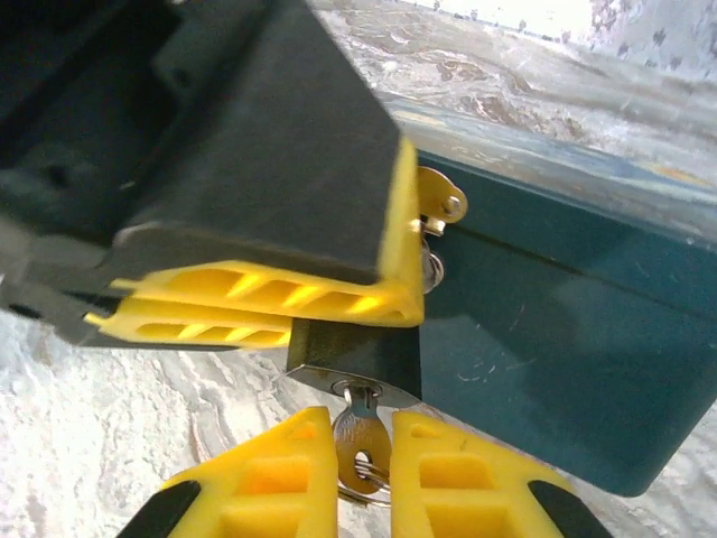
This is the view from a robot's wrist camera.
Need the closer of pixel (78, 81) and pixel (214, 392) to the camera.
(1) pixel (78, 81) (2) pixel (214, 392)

1

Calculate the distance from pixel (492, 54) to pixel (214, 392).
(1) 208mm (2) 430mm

2

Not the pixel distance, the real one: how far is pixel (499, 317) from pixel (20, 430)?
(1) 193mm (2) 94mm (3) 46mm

1

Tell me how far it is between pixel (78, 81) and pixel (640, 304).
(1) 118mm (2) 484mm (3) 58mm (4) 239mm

1

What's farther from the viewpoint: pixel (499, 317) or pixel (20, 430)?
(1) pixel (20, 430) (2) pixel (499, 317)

1

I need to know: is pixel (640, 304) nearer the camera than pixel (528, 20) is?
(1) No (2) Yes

2

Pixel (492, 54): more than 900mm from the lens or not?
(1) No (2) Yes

1

